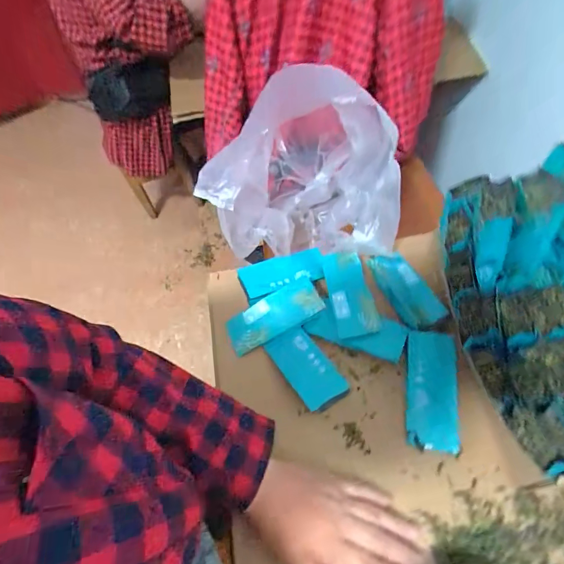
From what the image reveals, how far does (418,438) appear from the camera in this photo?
1.367ft

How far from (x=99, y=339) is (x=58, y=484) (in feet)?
0.538

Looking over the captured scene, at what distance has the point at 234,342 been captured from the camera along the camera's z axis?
49.3 centimetres

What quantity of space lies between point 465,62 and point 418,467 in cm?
103.6

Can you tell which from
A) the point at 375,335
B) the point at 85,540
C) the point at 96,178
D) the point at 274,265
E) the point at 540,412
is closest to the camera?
the point at 85,540

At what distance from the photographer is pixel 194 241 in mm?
1376

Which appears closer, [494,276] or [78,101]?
[494,276]

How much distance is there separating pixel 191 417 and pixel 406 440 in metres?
0.242

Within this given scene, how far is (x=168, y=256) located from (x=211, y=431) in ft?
3.608

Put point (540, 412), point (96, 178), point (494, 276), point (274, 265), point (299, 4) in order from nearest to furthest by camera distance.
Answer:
point (540, 412)
point (494, 276)
point (274, 265)
point (299, 4)
point (96, 178)

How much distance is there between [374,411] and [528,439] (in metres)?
0.161

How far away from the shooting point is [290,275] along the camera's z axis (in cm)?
52.8

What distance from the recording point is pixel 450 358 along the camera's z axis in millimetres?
444

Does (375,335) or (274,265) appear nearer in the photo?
(375,335)

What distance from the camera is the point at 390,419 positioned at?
432mm

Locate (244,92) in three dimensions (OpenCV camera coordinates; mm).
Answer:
(-85, -423, 817)

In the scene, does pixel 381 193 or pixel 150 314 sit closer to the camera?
pixel 381 193

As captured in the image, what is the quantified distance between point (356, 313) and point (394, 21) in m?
0.619

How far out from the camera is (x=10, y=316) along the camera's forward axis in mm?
247

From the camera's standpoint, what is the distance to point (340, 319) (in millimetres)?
482

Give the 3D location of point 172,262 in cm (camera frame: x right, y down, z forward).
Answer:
(-40.7, -7.3, 135.8)

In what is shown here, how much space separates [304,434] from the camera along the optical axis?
1.421 feet

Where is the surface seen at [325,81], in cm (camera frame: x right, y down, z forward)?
(6.8, -31.2, 57.0)
